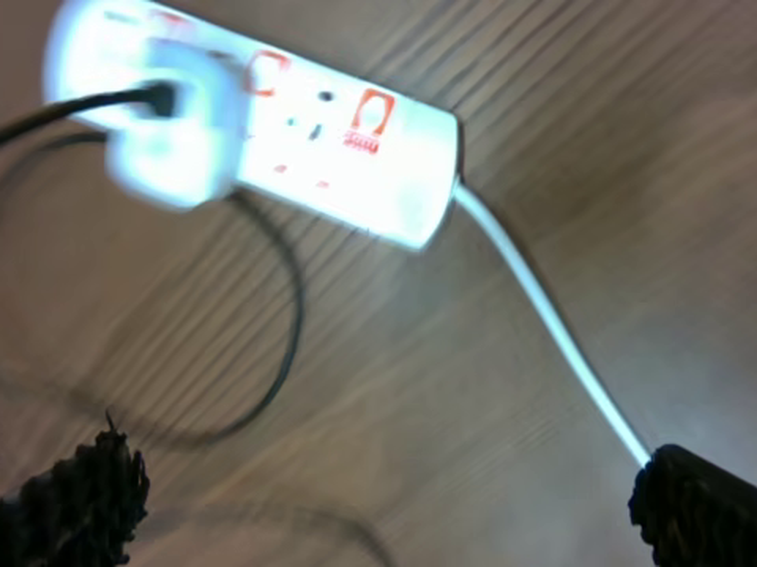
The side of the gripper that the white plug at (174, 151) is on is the left.
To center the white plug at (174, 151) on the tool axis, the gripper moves 9.9 cm left and 3.1 cm up.
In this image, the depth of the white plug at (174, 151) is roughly 21.9 cm.
